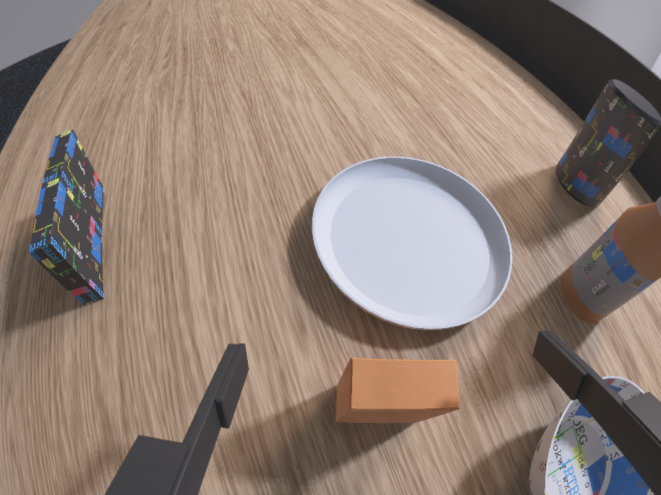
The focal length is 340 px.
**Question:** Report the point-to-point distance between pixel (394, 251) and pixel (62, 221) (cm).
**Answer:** ~21.5 cm

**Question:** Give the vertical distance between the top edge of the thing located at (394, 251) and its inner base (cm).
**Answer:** ~1.2 cm

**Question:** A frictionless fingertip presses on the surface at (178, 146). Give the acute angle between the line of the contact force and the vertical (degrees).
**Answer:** ~0 degrees

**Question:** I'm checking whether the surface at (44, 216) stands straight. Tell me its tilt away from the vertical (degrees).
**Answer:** ~90 degrees

